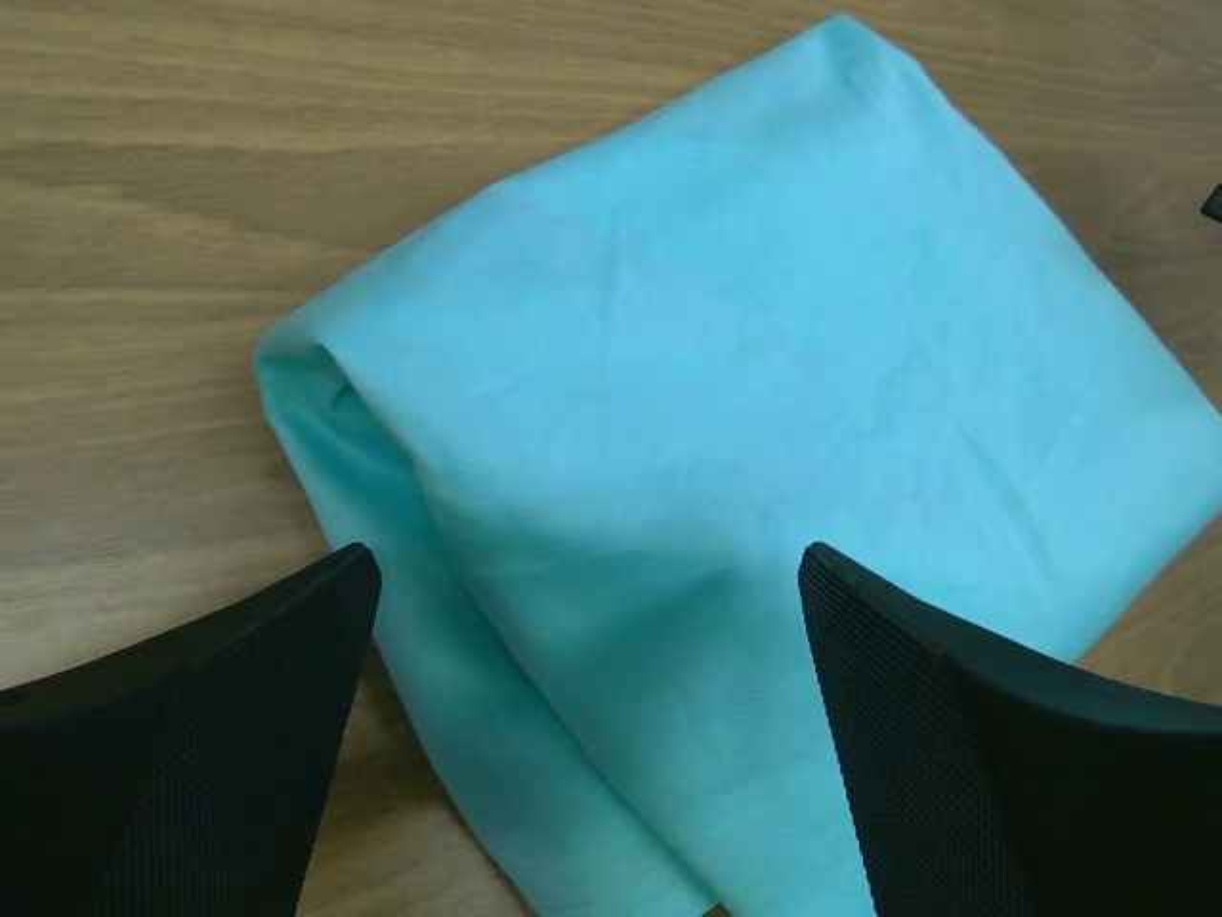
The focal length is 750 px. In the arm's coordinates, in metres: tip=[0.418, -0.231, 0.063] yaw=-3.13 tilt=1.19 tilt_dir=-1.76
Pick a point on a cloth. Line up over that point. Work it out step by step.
Cloth: at (778, 319)
Spot straight below the gripper: (564, 568)
Offset right in the image ≈ 0.062 m
Offset up in the image ≈ 0.071 m
Image right, in the arm's axes = (cos(yaw), sin(yaw)) = (cos(-3.13), sin(-3.13)) = (-1.000, -0.012)
Image up, in the arm's axes = (-sin(yaw), cos(yaw)) = (0.012, -1.000)
Move = offset right * image right + offset up * image up = 0.062 * (-1.000, -0.012) + 0.071 * (0.012, -1.000) = (-0.061, -0.072) m
Goal = tip + move = (0.418, -0.231) + (-0.061, -0.072) = (0.357, -0.303) m
Length of the move = sqrt((-0.061)^2 + (-0.072)^2) = 0.094 m
Lined up before the move (within 0.02 m)? 0.094 >= 0.02, so no
